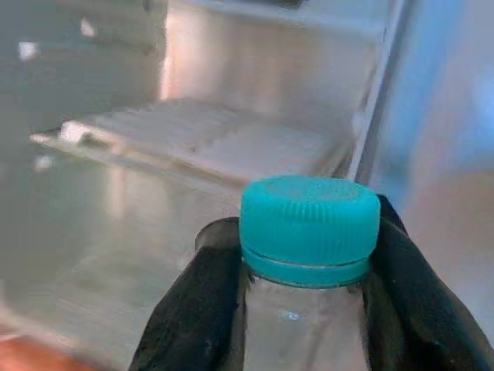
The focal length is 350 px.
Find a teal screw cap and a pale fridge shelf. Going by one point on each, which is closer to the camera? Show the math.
Teal screw cap: pixel (307, 263), depth ≈ 6.8 cm
Pale fridge shelf: pixel (191, 140), depth ≈ 34.1 cm
Depths: 6.8 < 34.1
Answer: teal screw cap
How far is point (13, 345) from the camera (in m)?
0.435
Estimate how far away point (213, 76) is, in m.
0.546
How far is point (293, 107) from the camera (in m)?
0.513
